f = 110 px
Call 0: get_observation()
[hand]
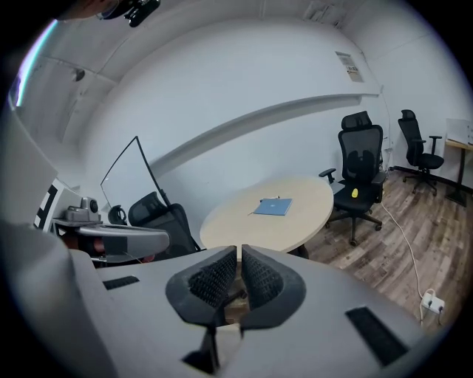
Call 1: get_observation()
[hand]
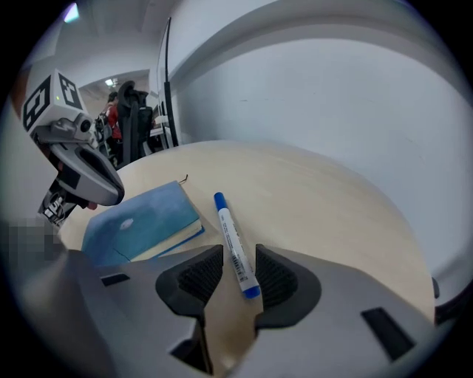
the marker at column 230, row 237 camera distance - 119 mm
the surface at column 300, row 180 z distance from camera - 252 mm
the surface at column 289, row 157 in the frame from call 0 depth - 1283 mm
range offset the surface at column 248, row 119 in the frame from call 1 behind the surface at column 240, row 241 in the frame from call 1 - 573 mm
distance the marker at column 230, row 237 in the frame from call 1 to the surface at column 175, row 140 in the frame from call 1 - 861 mm
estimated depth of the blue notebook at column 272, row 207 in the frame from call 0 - 673 mm
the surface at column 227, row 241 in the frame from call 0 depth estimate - 561 mm
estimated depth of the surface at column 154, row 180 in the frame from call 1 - 247 mm
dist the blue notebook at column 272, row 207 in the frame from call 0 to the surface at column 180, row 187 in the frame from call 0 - 1182 mm
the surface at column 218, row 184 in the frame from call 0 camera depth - 1347 mm
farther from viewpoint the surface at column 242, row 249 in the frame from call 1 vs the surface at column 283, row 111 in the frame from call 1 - the surface at column 283, row 111 in the frame from call 1
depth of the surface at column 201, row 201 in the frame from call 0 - 1394 mm
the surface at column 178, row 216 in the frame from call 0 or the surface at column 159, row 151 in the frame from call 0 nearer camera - the surface at column 178, row 216 in the frame from call 0
